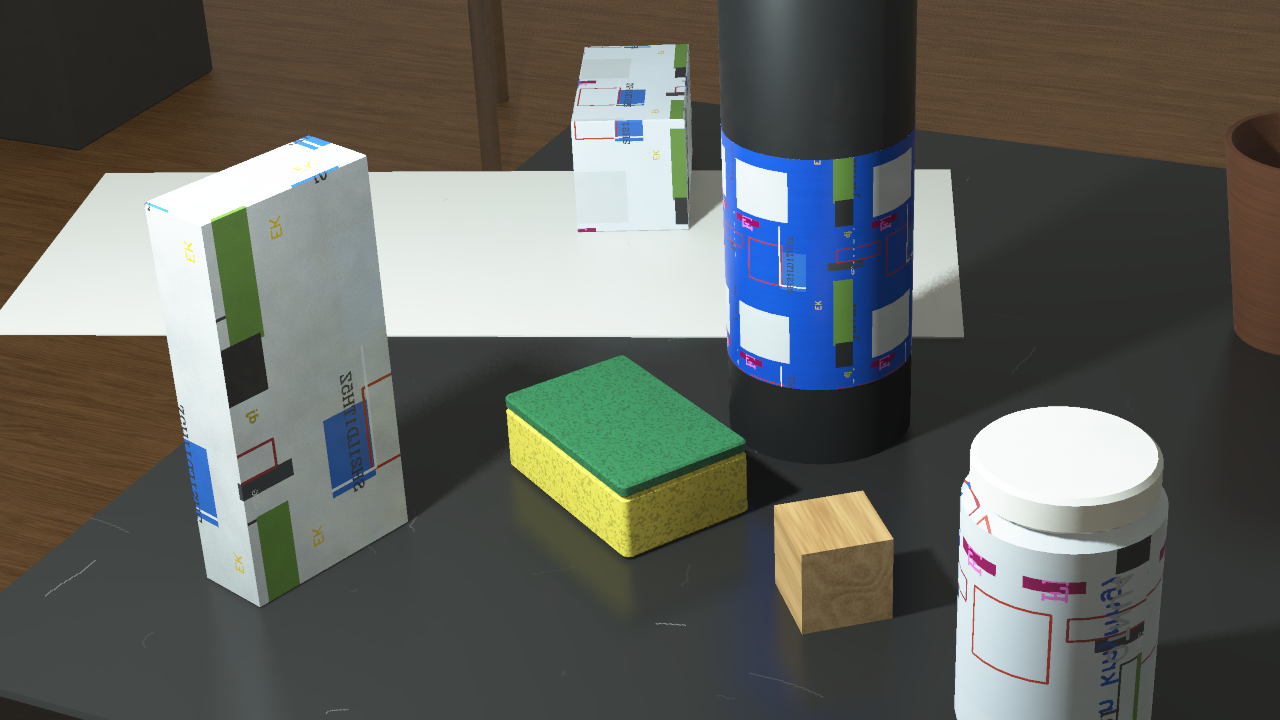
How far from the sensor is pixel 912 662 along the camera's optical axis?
879mm

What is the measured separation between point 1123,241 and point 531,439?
40.0 cm

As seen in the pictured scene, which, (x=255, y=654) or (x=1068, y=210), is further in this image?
(x=1068, y=210)

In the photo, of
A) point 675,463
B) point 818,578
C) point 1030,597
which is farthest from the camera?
point 675,463

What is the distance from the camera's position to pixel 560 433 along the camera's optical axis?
0.978 meters

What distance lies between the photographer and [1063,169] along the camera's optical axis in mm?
1306

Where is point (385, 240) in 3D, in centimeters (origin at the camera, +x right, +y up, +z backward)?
(-14.8, 6.9, -125.8)

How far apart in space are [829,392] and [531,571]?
0.164 meters

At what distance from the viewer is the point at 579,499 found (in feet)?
3.197

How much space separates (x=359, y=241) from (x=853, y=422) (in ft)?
0.823

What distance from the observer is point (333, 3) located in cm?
382.4

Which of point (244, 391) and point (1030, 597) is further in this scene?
point (244, 391)

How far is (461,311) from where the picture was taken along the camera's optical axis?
1.173 m

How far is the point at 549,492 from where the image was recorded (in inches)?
39.36

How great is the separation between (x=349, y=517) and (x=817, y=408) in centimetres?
22.1

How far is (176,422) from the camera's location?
2.524 meters

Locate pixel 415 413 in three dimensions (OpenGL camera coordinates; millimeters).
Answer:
(-112, -27, -1078)
